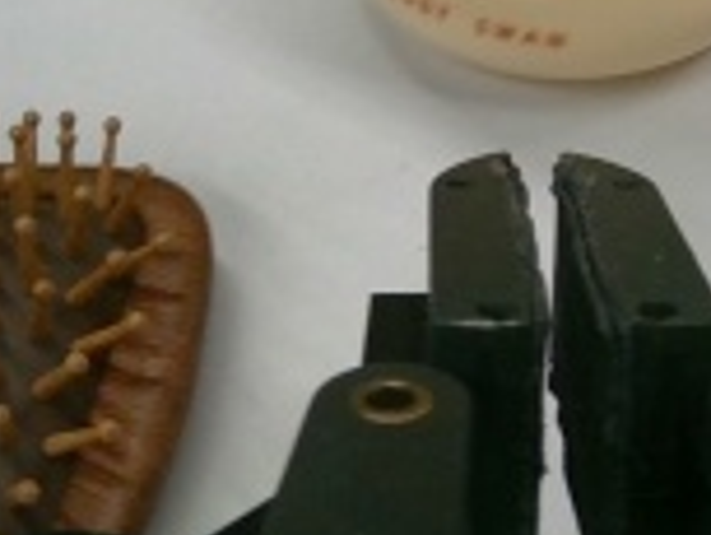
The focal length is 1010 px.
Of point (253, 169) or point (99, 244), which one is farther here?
point (253, 169)

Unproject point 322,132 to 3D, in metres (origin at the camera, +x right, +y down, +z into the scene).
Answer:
(-0.006, -0.028, 0.208)

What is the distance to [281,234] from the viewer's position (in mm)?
195

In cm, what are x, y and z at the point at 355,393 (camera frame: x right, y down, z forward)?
(0.0, 0.8, 6.9)

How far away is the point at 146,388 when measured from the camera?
6.34 inches

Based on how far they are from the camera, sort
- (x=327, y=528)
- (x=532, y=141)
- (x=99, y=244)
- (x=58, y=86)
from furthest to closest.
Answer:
(x=58, y=86) > (x=532, y=141) > (x=99, y=244) > (x=327, y=528)

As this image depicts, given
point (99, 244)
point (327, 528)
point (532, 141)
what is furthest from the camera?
point (532, 141)

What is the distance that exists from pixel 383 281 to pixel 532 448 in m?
0.110

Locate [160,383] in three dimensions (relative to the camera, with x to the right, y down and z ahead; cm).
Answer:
(-3.0, 1.8, 16.2)

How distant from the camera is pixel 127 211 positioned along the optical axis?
0.581 ft

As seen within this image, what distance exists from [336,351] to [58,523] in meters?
0.052

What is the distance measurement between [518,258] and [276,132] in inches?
5.31

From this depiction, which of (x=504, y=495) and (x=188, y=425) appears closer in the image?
(x=504, y=495)

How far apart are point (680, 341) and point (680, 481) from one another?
1.1cm

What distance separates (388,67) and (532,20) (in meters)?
0.041

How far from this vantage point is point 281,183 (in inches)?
7.93

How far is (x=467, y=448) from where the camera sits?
6.4 centimetres

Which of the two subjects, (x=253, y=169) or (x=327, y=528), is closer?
(x=327, y=528)

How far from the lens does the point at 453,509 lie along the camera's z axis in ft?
0.193

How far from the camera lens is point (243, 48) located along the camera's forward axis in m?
0.224

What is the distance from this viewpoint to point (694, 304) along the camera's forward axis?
0.074m

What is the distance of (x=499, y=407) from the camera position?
75mm
